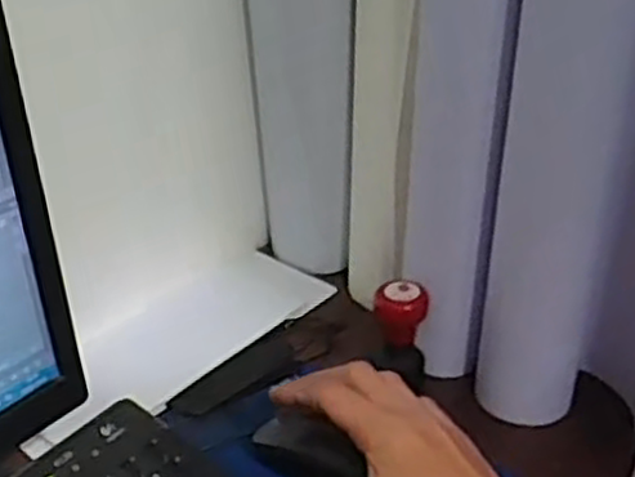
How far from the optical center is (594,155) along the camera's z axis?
54.1 cm

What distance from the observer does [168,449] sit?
541 millimetres

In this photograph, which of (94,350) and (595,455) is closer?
(595,455)

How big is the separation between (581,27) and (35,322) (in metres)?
0.323

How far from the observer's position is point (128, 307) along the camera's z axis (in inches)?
28.05

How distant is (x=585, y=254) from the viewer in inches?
22.77

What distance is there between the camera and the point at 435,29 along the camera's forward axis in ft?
1.826

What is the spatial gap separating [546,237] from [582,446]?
0.150 meters

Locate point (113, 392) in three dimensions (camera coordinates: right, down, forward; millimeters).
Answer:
(-162, 123, 706)

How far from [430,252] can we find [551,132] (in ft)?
0.415

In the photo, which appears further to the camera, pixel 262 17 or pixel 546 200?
pixel 262 17

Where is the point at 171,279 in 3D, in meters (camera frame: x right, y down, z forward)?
(-0.119, 0.033, 0.732)

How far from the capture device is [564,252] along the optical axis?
579mm

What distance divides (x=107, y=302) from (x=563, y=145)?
357 millimetres

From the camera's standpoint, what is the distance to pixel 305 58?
0.670 meters

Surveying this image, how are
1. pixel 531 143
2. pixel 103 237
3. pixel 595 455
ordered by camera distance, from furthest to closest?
pixel 103 237 > pixel 595 455 > pixel 531 143

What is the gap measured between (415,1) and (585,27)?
0.114 metres

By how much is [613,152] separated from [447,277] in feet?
0.455

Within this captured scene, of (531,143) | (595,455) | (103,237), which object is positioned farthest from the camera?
(103,237)

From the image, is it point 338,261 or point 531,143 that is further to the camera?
point 338,261

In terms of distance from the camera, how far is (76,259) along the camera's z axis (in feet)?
2.252

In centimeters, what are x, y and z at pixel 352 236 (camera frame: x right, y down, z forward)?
(2.6, -0.1, 73.1)

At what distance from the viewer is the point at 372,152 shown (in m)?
0.670
